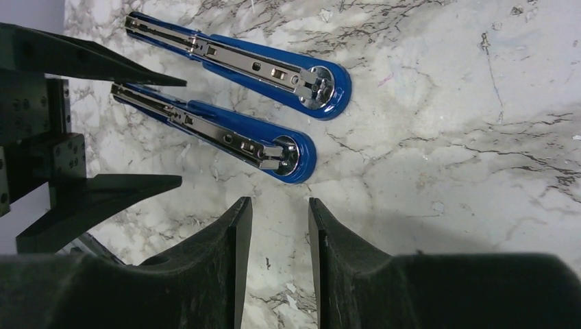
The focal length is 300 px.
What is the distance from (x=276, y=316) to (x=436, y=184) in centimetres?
15.2

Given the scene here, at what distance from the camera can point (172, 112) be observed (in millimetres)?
268

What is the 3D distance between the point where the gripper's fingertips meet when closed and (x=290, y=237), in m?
0.07

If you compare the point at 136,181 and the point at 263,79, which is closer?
the point at 263,79

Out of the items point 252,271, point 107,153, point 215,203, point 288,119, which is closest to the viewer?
point 288,119

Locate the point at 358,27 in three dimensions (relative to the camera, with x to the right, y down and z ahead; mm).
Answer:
(41, -86, 183)

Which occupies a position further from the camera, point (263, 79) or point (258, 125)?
point (258, 125)

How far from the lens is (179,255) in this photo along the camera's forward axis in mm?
78

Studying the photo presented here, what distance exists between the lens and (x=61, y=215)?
7.46 inches

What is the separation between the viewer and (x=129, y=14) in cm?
32.4

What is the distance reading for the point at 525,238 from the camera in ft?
0.43

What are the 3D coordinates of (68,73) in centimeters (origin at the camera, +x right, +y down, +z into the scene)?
(-13.2, -5.5, 17.3)

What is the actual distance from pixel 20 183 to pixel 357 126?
0.724ft

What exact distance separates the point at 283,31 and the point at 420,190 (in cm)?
15.0

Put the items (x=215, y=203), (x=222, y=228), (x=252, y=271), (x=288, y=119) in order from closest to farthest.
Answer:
(x=222, y=228) < (x=288, y=119) < (x=252, y=271) < (x=215, y=203)

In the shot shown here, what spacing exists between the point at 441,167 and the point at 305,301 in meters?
0.13

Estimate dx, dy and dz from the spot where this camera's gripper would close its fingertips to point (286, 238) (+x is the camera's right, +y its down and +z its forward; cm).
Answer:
(0.1, 3.4, 6.9)

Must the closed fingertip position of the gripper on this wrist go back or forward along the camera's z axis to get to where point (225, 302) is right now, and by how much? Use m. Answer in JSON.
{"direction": "back", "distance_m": 0.063}

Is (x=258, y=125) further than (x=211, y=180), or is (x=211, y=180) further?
(x=211, y=180)

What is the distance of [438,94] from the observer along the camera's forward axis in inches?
6.09

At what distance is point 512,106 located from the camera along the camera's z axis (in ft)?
0.44

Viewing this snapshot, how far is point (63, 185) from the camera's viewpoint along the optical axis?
0.705 ft

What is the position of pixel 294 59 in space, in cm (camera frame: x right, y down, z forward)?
(0.1, -7.3, 20.5)

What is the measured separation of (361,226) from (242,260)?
0.09 meters

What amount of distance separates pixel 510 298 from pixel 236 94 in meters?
0.24

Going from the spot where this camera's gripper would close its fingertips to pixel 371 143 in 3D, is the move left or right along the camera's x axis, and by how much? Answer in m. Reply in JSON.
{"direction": "right", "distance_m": 0.053}

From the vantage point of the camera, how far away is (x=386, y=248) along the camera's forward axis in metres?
0.17
